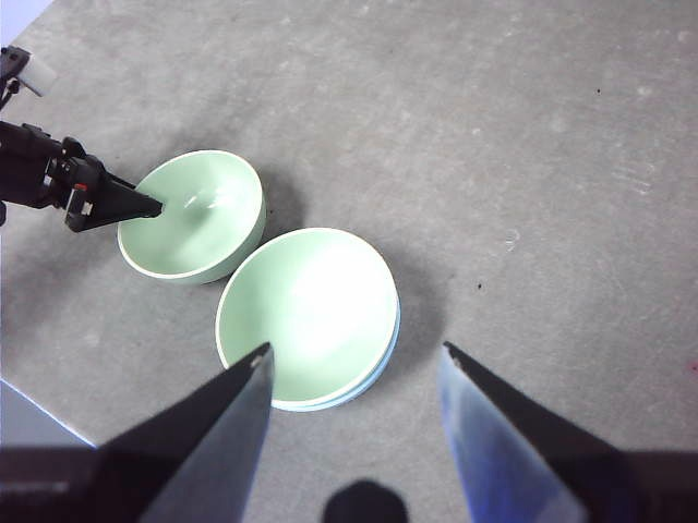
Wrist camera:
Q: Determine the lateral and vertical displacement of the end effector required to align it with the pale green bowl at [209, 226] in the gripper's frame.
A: left 14.6 centimeters / down 7.4 centimeters
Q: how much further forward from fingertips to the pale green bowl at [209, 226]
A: approx. 35.5 centimeters
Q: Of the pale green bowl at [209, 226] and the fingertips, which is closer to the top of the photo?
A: the pale green bowl at [209, 226]
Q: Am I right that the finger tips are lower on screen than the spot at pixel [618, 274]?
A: yes
